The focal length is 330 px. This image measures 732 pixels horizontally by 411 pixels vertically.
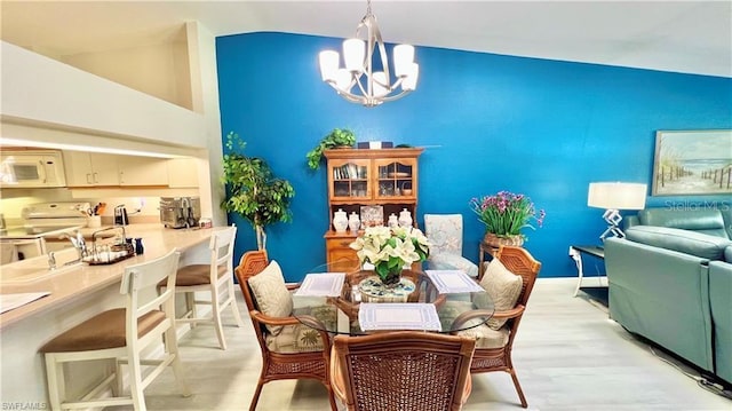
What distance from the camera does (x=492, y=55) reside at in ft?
12.9

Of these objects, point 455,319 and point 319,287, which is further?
point 319,287

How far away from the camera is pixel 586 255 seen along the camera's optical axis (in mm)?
4215

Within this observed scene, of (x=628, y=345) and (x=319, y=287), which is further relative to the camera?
(x=628, y=345)

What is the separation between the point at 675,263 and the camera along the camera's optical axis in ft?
7.31

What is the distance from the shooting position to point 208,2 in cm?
307

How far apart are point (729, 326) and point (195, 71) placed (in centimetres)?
478

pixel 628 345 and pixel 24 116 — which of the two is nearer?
pixel 24 116

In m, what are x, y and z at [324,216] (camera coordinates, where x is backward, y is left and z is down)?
(-4.12, 0.52, 0.14)

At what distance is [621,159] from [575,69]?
127 centimetres

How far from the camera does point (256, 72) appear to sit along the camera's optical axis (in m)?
3.93

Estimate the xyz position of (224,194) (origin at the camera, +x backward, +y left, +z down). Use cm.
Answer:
(-393, 169, -14)

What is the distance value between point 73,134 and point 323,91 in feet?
8.04

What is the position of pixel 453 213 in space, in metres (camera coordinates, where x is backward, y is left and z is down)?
(-4.13, -1.10, 0.10)

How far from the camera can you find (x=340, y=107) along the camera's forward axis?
3967mm

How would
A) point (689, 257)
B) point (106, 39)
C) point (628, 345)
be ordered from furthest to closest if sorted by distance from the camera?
point (106, 39) → point (628, 345) → point (689, 257)

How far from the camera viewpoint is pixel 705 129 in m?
4.11

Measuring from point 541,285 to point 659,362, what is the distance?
169 centimetres

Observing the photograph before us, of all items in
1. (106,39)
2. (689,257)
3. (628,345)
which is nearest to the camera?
(689,257)

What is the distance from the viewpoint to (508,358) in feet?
6.59

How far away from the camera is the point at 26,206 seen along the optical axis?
3834 millimetres

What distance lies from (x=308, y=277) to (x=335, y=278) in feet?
0.65

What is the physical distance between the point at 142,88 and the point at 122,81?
23 centimetres
